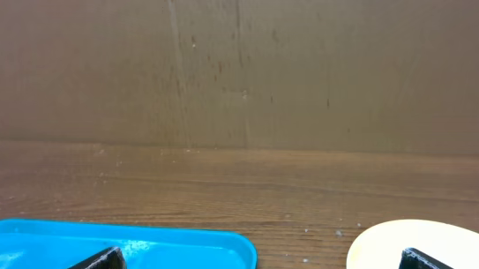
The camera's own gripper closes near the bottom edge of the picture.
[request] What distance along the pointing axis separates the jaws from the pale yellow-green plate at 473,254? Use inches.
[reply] Something like 6.7 inches.
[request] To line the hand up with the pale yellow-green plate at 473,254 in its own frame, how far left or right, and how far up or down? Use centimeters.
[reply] The gripper should go 23.4 centimeters to the right and 15.6 centimeters down.
